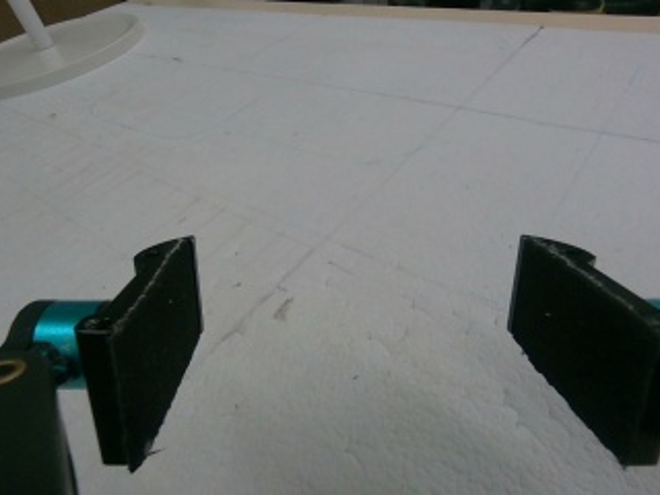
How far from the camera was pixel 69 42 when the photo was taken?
0.484m

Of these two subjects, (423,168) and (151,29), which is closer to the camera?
(423,168)

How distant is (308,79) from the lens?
0.321 m

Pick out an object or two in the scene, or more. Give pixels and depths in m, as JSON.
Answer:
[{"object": "bare white mat", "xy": [368, 155], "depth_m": 0.235}]

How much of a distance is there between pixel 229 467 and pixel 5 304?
0.139 meters

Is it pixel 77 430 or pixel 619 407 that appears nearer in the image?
pixel 619 407

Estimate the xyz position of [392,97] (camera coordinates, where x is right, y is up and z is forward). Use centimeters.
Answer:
(3.9, 9.3, 27.9)

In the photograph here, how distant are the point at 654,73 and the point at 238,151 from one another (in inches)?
9.17

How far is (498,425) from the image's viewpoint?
12.3 centimetres

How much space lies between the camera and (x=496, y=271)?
163 mm

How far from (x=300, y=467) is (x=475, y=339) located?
6.6cm

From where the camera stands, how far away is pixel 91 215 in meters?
0.234

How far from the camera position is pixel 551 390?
128 mm

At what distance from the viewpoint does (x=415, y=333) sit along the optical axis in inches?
5.87

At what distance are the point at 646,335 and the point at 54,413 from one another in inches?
3.19

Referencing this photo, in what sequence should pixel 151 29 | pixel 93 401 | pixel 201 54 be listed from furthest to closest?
pixel 151 29 > pixel 201 54 > pixel 93 401

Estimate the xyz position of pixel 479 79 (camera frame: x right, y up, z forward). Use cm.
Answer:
(9.1, 10.3, 27.9)

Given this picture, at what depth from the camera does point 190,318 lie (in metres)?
0.095
